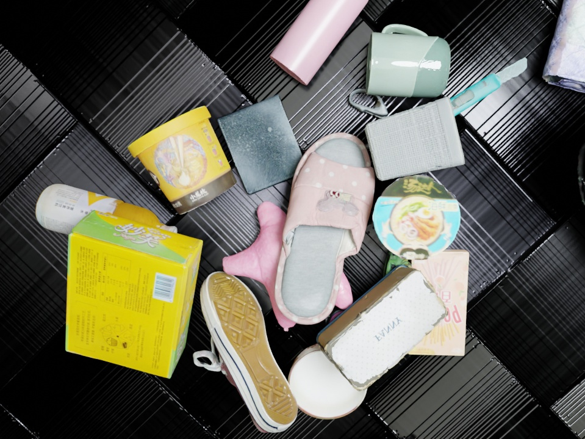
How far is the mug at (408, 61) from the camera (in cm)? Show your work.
Endpoints: (367, 61), (450, 61)
True span ≈ 11.5 cm
Span in pixels = 450 - 367 = 83 px
Focal length ≈ 560 px
Distance from the camera = focal length × true span / span in pixels = 560 × 11.5 / 83 = 77.6 cm
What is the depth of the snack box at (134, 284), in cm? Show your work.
Endpoints: (143, 225), (108, 362)
True span ≈ 19.5 cm
Span in pixels = √((143 - 108)² + (362 - 225)²) = 141 px
Distance from the camera = focal length × true span / span in pixels = 560 × 19.5 / 141 = 77.4 cm
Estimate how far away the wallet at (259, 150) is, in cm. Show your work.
Endpoints: (248, 105), (279, 183)
True span ≈ 12.1 cm
Span in pixels = √((279 - 248)² + (183 - 105)²) = 84 px
Distance from the camera = focal length × true span / span in pixels = 560 × 12.1 / 84 = 80.7 cm
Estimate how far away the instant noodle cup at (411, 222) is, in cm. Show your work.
Endpoints: (372, 217), (460, 217)
True span ≈ 12.2 cm
Span in pixels = 460 - 372 = 88 px
Distance from the camera = focal length × true span / span in pixels = 560 × 12.2 / 88 = 77.6 cm
